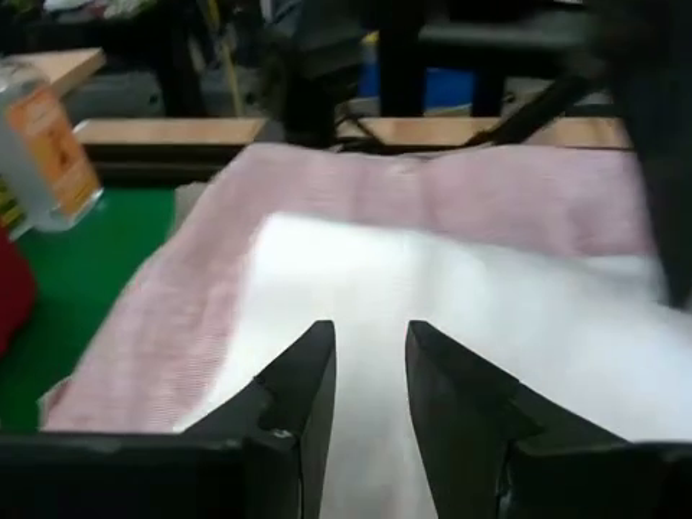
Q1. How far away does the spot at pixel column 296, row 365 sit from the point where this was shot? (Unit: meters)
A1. About 0.081m.

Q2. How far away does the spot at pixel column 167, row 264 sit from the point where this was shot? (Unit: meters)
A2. About 0.190m.

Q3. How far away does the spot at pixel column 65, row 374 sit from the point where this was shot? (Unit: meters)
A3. About 0.319m.

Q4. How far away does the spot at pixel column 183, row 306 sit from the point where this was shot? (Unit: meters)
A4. About 0.178m.

